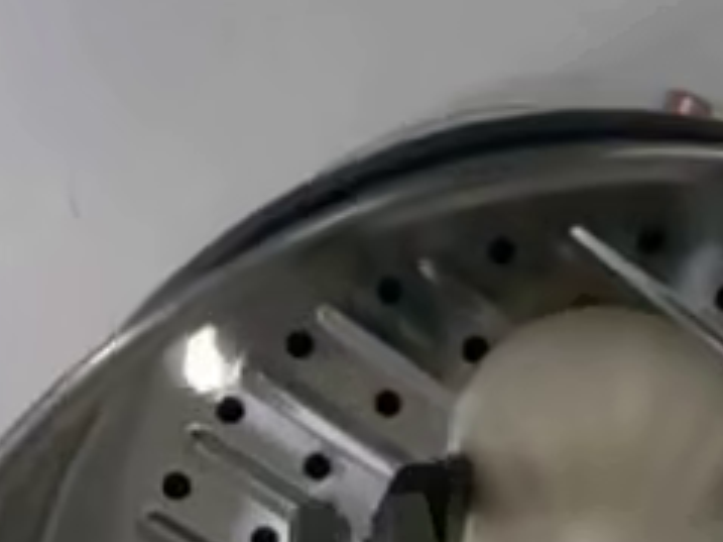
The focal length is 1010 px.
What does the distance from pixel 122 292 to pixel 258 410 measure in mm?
164

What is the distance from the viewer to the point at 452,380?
0.246m

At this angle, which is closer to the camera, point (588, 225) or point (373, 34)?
point (588, 225)

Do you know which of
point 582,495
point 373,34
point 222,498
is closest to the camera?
point 582,495

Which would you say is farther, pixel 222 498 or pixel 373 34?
pixel 373 34

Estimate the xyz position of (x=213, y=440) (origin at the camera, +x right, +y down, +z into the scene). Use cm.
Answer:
(-3.4, 4.1, 25.3)

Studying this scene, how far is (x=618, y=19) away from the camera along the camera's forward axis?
37.1 cm

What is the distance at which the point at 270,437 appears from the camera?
0.830 ft

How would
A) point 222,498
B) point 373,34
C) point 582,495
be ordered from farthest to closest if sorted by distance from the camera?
1. point 373,34
2. point 222,498
3. point 582,495

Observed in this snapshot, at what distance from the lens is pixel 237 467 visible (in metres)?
0.255

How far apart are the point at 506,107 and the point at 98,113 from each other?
0.487 ft

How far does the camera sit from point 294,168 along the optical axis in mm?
388

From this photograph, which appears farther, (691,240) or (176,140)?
(176,140)

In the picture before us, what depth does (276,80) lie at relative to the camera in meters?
0.382

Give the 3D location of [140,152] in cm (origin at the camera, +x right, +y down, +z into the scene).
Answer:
(-7.8, -4.3, 38.9)

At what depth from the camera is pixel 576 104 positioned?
37.7cm

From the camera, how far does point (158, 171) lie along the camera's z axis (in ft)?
1.281

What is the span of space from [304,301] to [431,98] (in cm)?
16.0

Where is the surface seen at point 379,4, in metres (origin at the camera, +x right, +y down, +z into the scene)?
(0.008, -0.098, 0.374)

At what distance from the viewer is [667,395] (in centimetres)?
22.8

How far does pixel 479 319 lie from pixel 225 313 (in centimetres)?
5.9

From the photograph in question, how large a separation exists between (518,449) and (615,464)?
0.075 feet

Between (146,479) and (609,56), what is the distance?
0.752 feet
